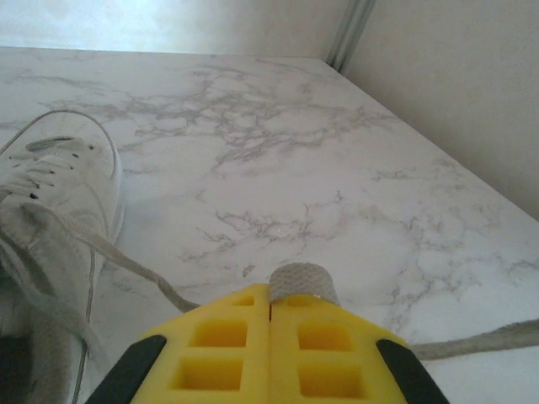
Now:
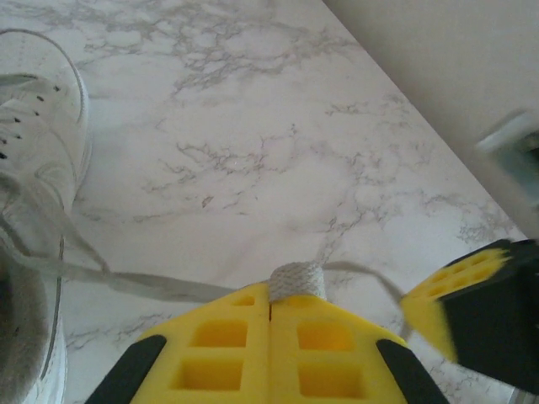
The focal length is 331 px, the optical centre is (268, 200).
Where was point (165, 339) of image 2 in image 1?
on the gripper
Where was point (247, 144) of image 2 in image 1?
[290, 211]
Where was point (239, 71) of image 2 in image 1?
[279, 146]
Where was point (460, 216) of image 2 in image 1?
out of view
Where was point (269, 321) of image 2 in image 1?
on the gripper
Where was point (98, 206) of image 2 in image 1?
[130, 276]
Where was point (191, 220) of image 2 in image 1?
[230, 292]
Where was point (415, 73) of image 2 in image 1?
[462, 138]
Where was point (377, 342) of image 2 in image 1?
on the gripper
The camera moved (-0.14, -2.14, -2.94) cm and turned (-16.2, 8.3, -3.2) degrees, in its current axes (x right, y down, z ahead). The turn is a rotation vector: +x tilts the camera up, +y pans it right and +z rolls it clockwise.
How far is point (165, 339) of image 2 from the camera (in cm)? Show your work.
Match in image 1: it moves with the camera, so can't triangulate
Depth ≈ 6.4 cm
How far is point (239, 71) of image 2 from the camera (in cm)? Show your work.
Match in image 1: (279, 146)
Lens distortion: small
Corrected for the turn = (279, 146) rotated by (16.2, -8.3, 3.2) degrees = (235, 41)
Parallax in y = 41 − 71 = -30 px
Pixels from centre = 41 − 200 = -159 px
Depth = (focal length × move down − pixels from centre × move ahead) ÷ parallax = (331 × (-2.14) − (-159) × (-2.94)) ÷ (-30) = (-708.34 − 467.46) ÷ (-30) = -1175.8 ÷ (-30) = 39.2 cm
